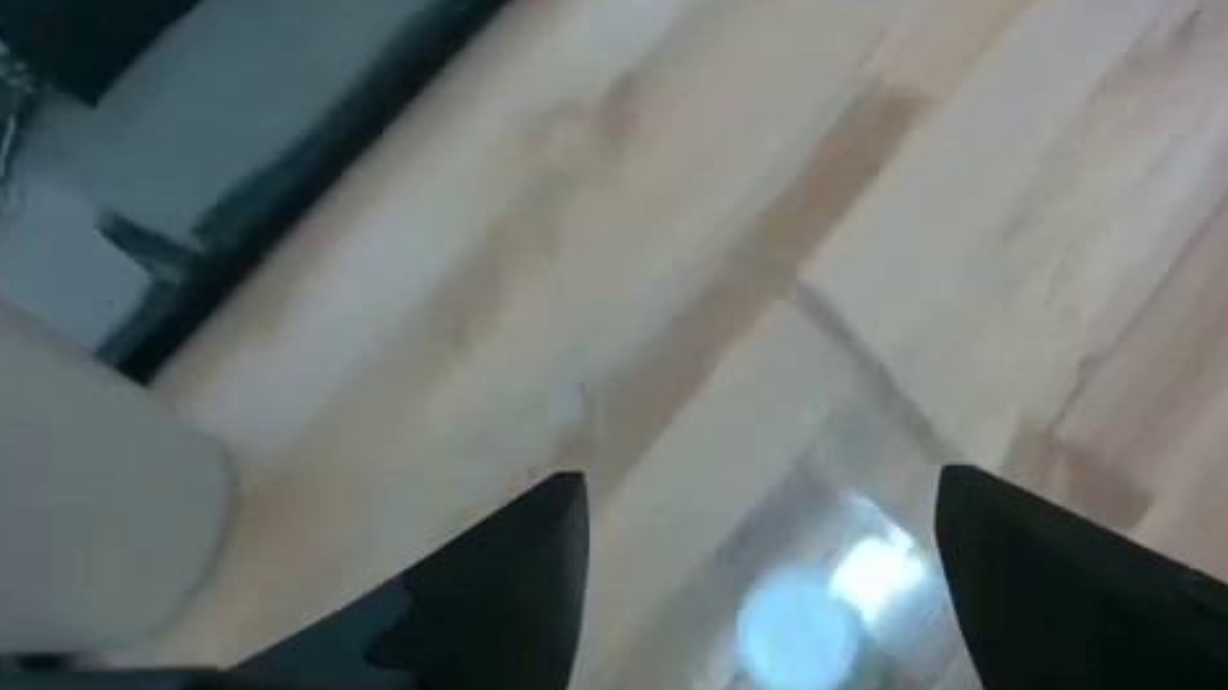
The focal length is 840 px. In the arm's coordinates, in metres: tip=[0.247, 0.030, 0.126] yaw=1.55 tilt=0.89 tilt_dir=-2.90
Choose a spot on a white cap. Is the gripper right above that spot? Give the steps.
White cap: at (802, 639)
Where the gripper would land: (842, 620)
Offset right in the picture ≈ -0.008 m
Offset up in the picture ≈ -0.003 m
Picture right, in the arm's axes = (cos(yaw), sin(yaw)) = (cos(1.55), sin(1.55)) = (0.021, 1.000)
Picture up, in the arm's axes = (-sin(yaw), cos(yaw)) = (-1.000, 0.021)
Move = offset right · picture right + offset up · picture up = -0.008 · (0.021, 1.000) + (-0.003) · (-1.000, 0.021) = (0.003, -0.008) m
New position = tip + move = (0.247, 0.030) + (0.003, -0.008) = (0.250, 0.022) m
Length of the move = √(0.003² + (-0.008)²) = 0.009 m
Lined up (within 0.02 m)? 0.009 < 0.02, so yes
